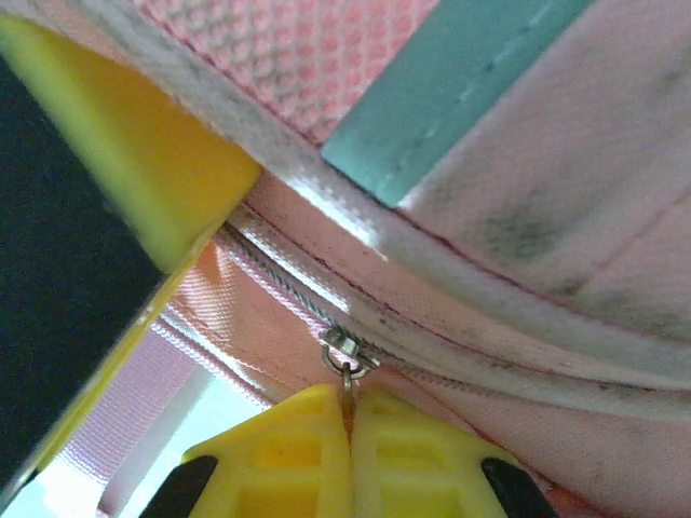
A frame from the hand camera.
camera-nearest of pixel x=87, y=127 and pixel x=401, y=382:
Pixel x=87, y=127.
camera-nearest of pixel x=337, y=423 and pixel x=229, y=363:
Pixel x=337, y=423.
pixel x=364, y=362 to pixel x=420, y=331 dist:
1.5 cm.
